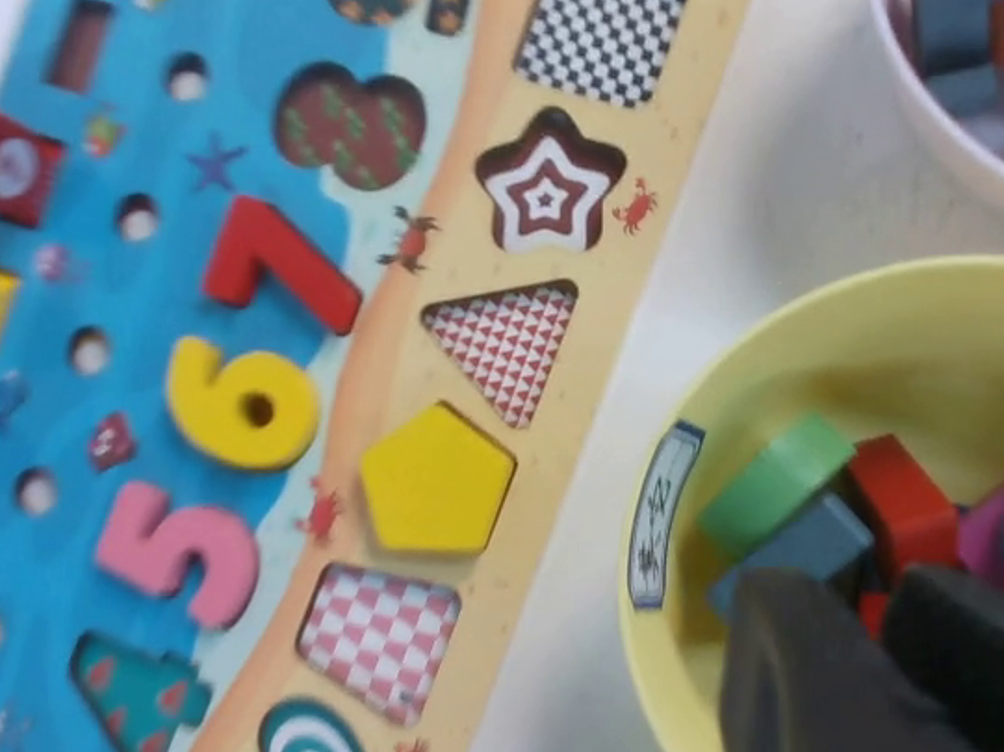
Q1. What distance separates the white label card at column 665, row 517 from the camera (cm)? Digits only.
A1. 22.7

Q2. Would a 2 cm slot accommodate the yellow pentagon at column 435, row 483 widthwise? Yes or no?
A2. No

